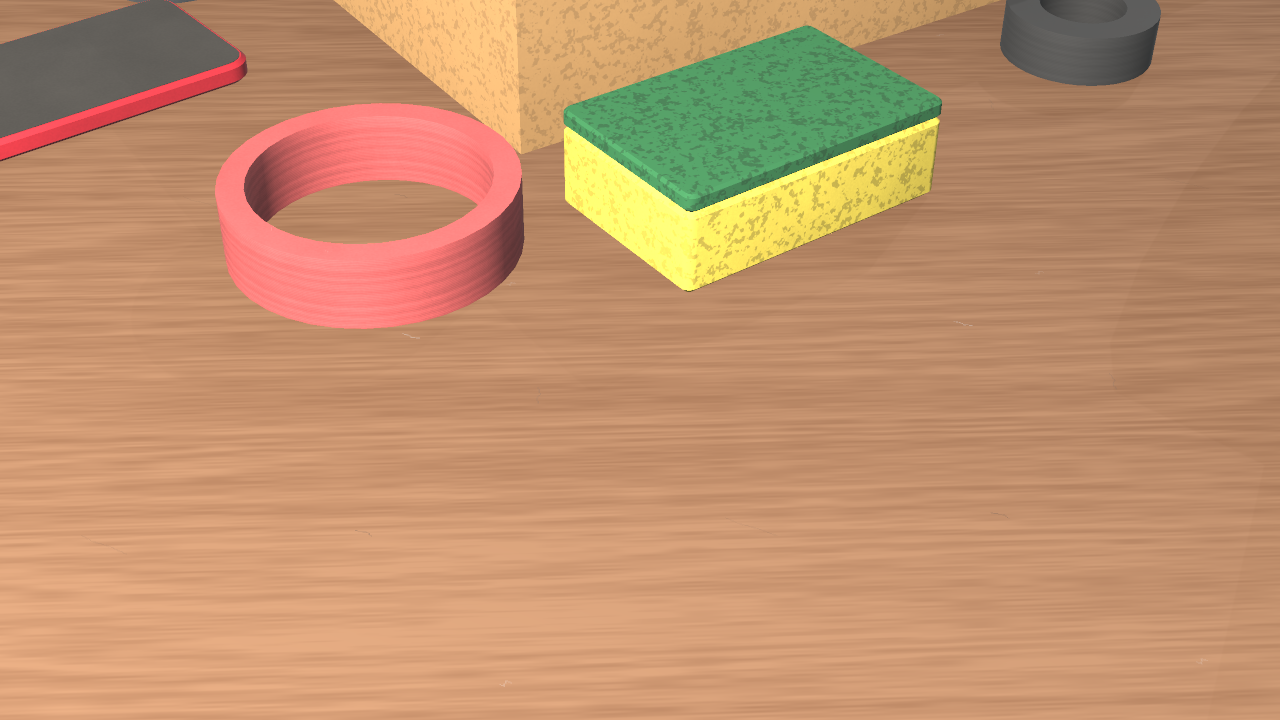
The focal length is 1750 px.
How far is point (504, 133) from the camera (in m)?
0.600
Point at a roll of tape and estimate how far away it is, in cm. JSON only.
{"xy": [372, 270], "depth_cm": 50.1}
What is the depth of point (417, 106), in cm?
57.1
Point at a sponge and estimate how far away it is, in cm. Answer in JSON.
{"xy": [749, 154], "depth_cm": 52.6}
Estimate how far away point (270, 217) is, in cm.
56.0
